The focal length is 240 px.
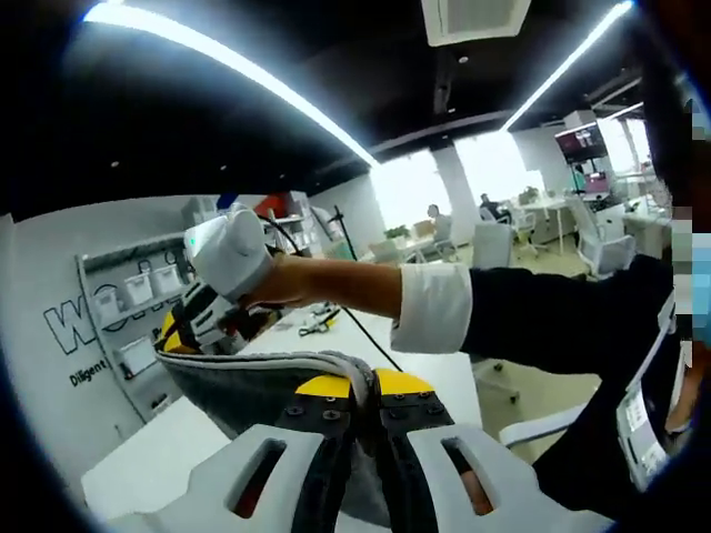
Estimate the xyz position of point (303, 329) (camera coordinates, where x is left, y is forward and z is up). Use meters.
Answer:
(0.304, 1.230, -0.343)

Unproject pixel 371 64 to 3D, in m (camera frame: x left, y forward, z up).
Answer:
(-0.139, 2.024, 2.368)

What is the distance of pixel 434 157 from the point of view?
15.935ft

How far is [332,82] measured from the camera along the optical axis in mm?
2187

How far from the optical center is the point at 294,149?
3.381m

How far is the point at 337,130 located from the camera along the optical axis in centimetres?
283.1

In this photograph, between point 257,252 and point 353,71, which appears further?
point 353,71

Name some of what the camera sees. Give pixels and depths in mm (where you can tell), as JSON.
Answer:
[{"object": "white cuff", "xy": [431, 309], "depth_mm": 210}, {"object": "grey towel", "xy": [261, 383]}]

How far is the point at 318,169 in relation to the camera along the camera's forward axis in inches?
182.94

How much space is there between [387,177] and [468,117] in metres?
2.400

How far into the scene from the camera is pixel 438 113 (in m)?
3.725

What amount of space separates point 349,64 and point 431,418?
9.745ft

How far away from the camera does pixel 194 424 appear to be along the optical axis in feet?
1.740

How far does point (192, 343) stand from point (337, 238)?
6.623ft

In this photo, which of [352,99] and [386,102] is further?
[386,102]

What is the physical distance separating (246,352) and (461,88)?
4.618 metres

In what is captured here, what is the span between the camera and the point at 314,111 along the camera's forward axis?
2166 millimetres

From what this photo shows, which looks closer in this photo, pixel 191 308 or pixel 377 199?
pixel 191 308
